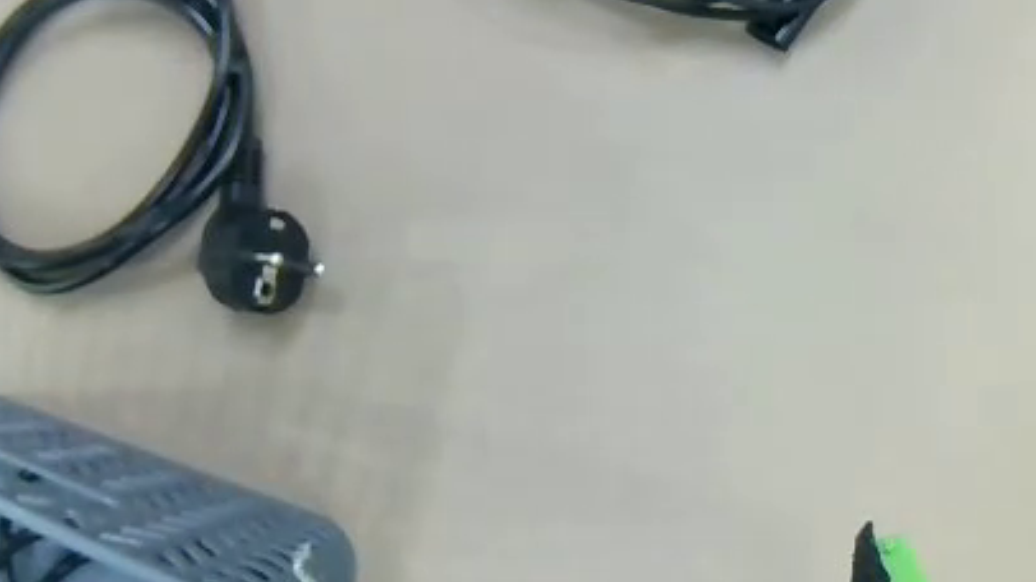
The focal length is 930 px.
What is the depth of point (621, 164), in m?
0.326
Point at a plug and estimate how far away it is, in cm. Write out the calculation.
Position in the image: (256, 261)
Endpoints: (249, 310), (274, 211)
Apparent size = √((274 − 249)² + (310 − 211)²) = 102 px
True size ≈ 3.6 cm
Distance = focal length × true size ÷ apparent size = 930 × 3.6 ÷ 102 = 32.8 cm
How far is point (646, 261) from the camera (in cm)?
32.7
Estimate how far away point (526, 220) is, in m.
0.329
